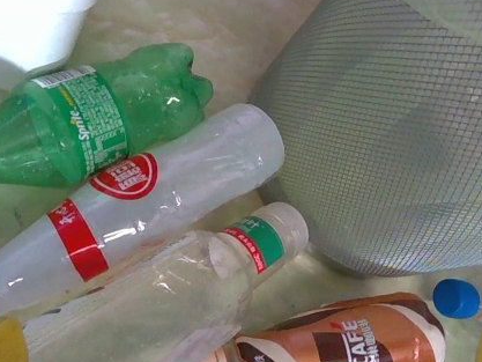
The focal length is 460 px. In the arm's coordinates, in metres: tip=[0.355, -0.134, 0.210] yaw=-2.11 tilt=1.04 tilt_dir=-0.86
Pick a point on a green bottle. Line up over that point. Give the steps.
Green bottle: at (96, 116)
Spot straight below the gripper: (113, 350)
Error right in the image ≈ -0.024 m
Error up in the image ≈ 0.115 m
Image right, in the arm's axes = (cos(yaw), sin(yaw)) = (cos(-2.11), sin(-2.11)) = (-0.513, -0.858)
Image up, in the arm's axes = (-sin(yaw), cos(yaw)) = (0.858, -0.513)
Move = error right · image right + error up · image up = -0.024 · (-0.513, -0.858) + 0.115 · (0.858, -0.513) = (0.111, -0.038) m
Target = tip + move = (0.355, -0.134) + (0.111, -0.038) = (0.466, -0.172) m
Distance to move = √(0.111² + (-0.038)²) = 0.117 m
Lined up already (within 0.02 m)? 0.117 ≥ 0.02, so no
